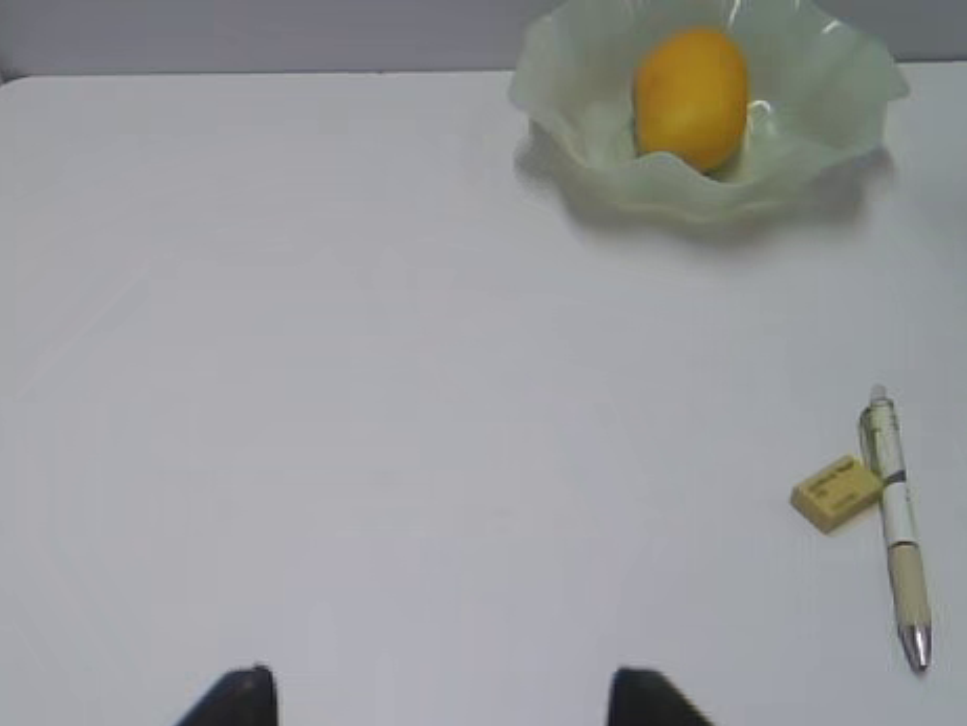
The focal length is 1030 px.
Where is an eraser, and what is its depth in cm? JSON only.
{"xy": [833, 494], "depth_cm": 42.8}
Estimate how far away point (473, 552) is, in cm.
42.8
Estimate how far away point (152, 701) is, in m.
0.387
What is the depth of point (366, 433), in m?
0.474
